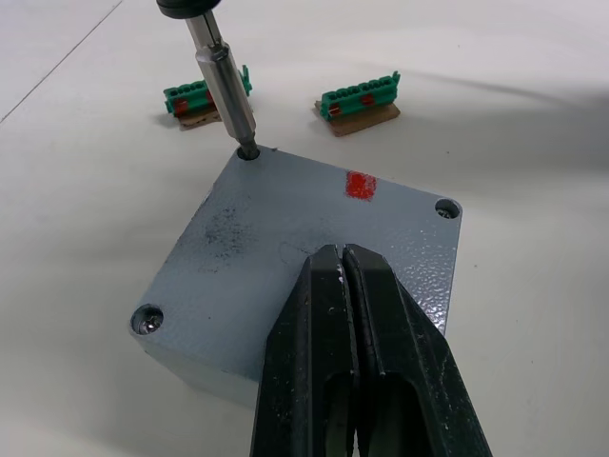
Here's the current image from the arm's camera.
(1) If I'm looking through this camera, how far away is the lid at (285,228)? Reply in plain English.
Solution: From the viewpoint of this photo, the lid at (285,228) is 10.3 centimetres away.
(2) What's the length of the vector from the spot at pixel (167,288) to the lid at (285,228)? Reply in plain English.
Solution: Between the spot at pixel (167,288) and the lid at (285,228), the distance is 3.4 centimetres.
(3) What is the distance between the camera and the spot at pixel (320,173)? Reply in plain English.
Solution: Along the camera's viewing axis, the spot at pixel (320,173) is 11.4 centimetres out.
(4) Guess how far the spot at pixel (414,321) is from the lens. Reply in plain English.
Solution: The spot at pixel (414,321) sits 6.8 centimetres from the camera.
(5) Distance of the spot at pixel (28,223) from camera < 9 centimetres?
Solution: nope
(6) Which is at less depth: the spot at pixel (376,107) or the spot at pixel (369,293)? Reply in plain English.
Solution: Measured from the camera, the closer of the spot at pixel (376,107) and the spot at pixel (369,293) is the spot at pixel (369,293).
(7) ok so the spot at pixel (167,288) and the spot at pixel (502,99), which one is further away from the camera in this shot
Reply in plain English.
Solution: Between the spot at pixel (167,288) and the spot at pixel (502,99), the object deeper in the scene is the spot at pixel (502,99).
